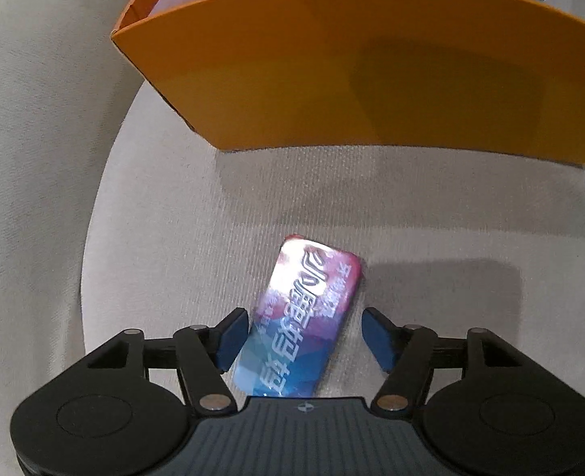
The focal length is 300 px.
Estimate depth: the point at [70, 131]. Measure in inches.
8.8
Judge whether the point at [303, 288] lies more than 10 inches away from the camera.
No
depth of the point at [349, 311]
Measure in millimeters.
146
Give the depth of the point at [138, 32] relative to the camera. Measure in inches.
3.7
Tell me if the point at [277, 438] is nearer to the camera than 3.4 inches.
Yes
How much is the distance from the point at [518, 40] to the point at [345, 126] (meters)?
0.106
